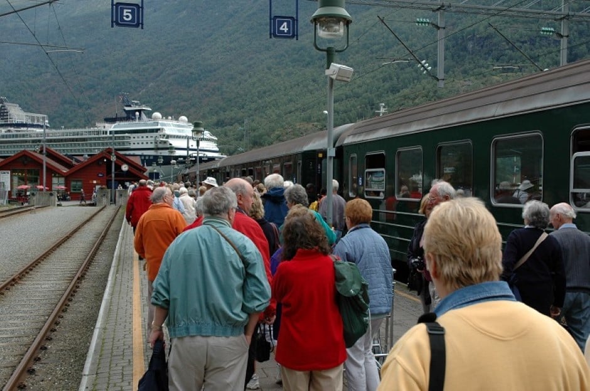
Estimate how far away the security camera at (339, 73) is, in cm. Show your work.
Edges: (325, 70), (352, 76)
Physical size: about 30.9 cm
Apparent size = sqrt((352 - 325)^2 + (76 - 70)^2) = 28 px
Focal length: about 620 px
Depth = focal length * physical size / apparent size = 620 * 30.9 / 28 = 684.2 cm
